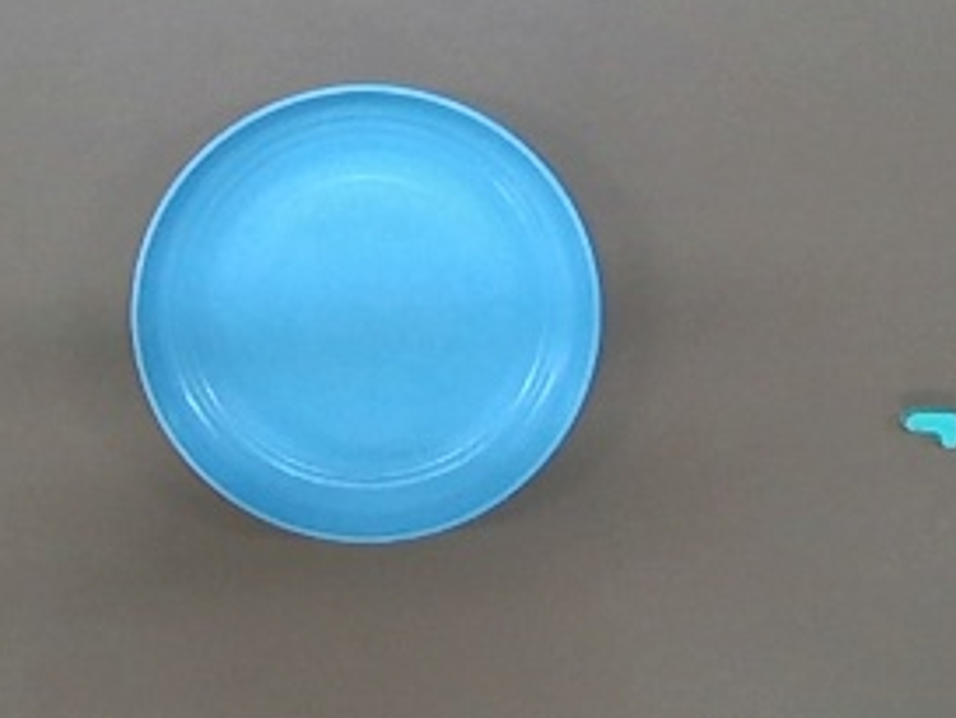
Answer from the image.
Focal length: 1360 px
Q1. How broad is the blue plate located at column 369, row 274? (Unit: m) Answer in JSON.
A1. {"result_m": 0.197}

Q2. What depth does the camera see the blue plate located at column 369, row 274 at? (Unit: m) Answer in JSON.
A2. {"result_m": 0.589}

